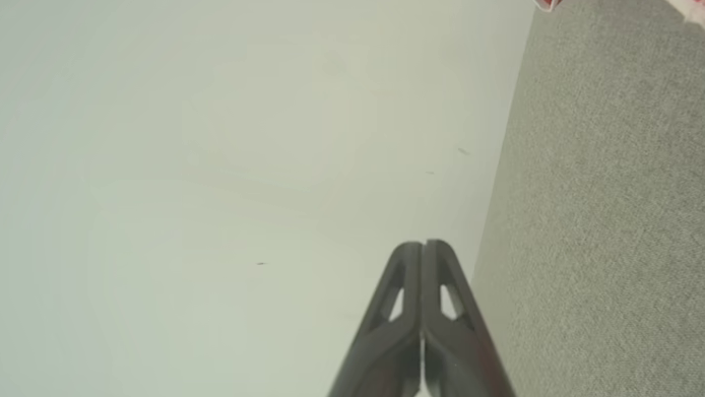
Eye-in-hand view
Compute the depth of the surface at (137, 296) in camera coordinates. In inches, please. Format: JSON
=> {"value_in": 25.7}
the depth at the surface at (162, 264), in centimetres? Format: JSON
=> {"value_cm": 64.7}
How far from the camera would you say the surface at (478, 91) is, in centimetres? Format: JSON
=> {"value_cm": 55.8}
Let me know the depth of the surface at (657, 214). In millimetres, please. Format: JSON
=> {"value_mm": 208}
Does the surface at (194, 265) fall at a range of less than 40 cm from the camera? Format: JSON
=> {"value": false}
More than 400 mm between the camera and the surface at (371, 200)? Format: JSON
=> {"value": true}
